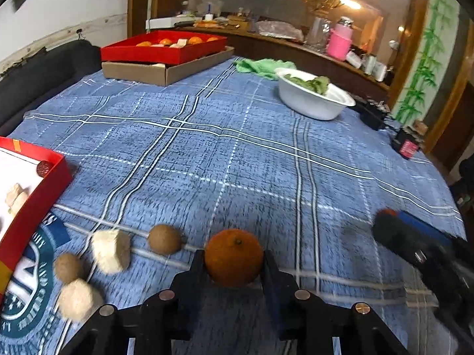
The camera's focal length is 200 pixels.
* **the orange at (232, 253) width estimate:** 3.2cm
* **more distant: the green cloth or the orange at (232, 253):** the green cloth
